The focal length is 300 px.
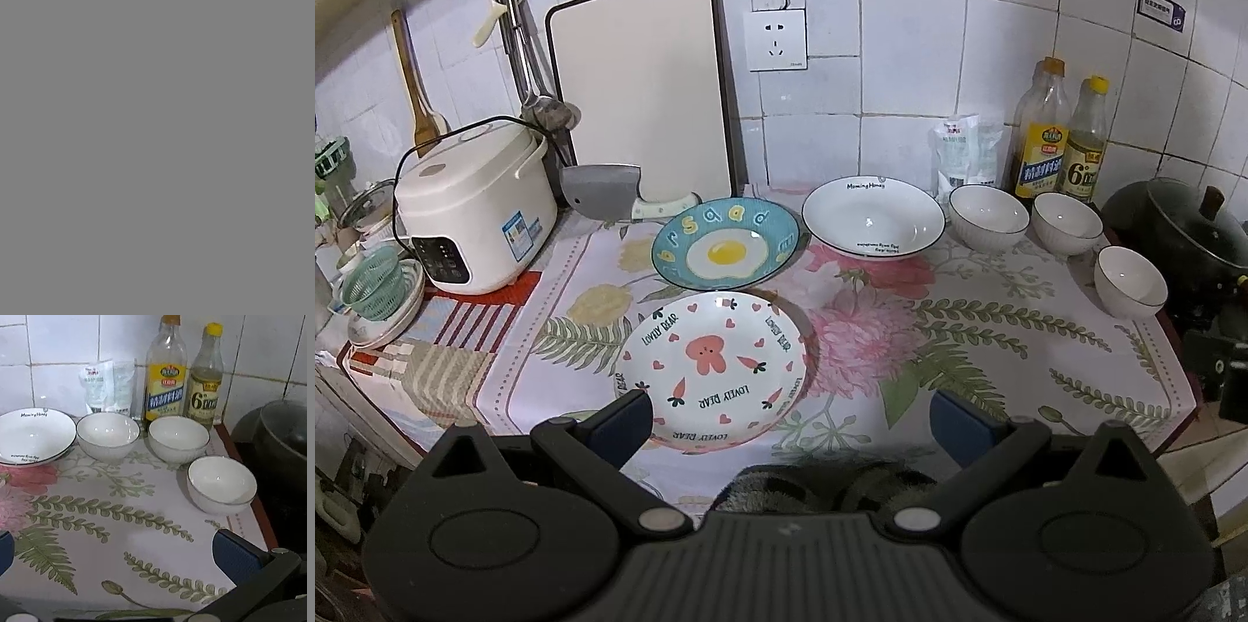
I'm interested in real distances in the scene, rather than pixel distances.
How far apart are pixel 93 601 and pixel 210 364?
19.25 inches

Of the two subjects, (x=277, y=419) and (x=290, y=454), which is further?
(x=277, y=419)

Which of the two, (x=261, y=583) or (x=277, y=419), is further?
(x=277, y=419)

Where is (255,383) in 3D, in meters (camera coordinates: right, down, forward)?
(0.245, -0.198, 0.683)

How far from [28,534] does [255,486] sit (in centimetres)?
36.6

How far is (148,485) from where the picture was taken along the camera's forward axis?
1.784ft

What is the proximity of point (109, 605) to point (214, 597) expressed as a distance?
140mm

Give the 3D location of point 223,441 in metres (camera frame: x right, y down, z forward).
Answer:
(0.158, -0.058, 0.678)

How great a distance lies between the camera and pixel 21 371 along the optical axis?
60.7 centimetres

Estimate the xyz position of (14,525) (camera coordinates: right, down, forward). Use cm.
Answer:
(-21.2, 9.1, 43.4)

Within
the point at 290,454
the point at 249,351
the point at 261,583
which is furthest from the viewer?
the point at 249,351

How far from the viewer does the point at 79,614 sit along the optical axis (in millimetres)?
351

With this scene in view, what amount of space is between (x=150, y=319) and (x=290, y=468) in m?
0.394

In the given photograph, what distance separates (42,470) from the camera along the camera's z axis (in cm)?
53.9

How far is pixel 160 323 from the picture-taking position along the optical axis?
574 mm

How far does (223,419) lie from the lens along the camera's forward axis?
2.431ft

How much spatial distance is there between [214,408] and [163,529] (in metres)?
0.310

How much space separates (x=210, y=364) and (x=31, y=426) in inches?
16.09

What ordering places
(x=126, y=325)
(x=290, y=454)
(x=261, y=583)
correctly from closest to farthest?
1. (x=261, y=583)
2. (x=290, y=454)
3. (x=126, y=325)

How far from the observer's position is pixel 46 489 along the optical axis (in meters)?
0.506

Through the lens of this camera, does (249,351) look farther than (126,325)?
Yes

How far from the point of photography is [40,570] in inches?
15.16

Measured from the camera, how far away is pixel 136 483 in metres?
0.543
